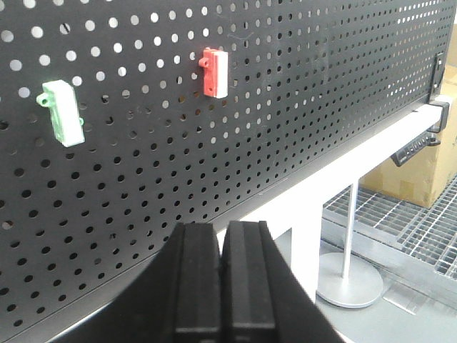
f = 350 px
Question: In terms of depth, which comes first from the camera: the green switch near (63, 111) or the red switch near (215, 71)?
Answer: The green switch

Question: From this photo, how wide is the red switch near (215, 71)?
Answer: Roughly 2.0 centimetres

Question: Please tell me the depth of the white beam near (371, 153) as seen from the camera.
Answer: Roughly 53.4 centimetres

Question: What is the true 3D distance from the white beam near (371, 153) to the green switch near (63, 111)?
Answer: Roughly 45.5 centimetres

